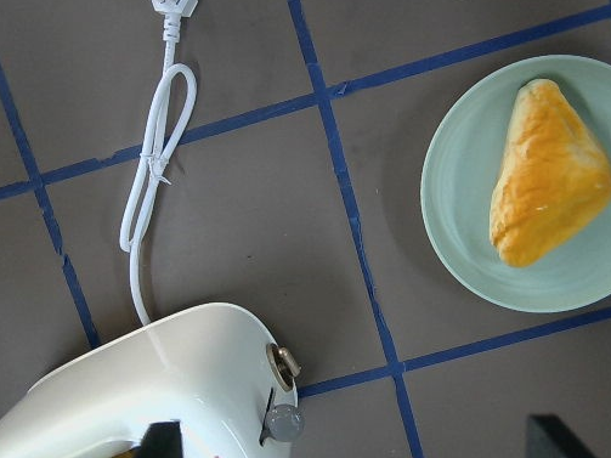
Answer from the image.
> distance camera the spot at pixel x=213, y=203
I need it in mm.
about 468 mm
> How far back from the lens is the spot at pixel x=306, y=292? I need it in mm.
about 480 mm
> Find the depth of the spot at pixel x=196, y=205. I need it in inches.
about 18.4 in
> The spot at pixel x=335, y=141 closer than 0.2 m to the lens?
no
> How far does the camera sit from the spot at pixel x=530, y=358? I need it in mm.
about 484 mm
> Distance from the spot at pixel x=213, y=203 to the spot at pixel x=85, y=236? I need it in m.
about 0.112 m
